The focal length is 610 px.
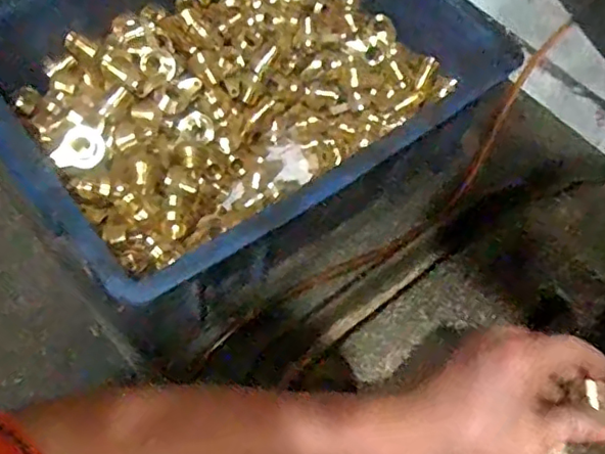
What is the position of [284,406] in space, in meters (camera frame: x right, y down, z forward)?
(-0.011, 0.105, 0.356)

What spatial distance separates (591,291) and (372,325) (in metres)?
0.185

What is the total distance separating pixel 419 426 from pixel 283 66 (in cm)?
37.0

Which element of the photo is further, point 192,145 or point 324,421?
point 192,145

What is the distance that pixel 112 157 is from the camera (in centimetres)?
50.4

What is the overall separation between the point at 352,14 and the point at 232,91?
0.152m

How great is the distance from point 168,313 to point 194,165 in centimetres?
15.4

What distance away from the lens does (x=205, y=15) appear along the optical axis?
583mm

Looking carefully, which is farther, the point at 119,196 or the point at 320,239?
the point at 320,239

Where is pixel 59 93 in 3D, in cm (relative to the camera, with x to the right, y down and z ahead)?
(-21.6, -11.9, 52.7)

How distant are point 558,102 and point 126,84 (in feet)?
3.730

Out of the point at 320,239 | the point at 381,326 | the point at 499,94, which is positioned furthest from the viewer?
the point at 499,94

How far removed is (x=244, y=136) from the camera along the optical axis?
602mm

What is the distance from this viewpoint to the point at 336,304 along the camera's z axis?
20.32 inches

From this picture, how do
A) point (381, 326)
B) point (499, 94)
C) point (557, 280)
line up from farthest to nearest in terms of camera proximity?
point (499, 94) → point (557, 280) → point (381, 326)

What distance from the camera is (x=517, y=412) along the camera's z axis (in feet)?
1.121

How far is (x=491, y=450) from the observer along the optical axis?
13.41 inches

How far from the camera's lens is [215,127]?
56.0 centimetres

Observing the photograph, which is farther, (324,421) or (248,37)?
(248,37)

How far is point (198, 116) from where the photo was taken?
21.56 inches

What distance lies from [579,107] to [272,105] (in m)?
0.992

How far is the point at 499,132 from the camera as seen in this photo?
26.27 inches

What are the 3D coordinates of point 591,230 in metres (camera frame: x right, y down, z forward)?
(0.249, 0.003, 0.549)
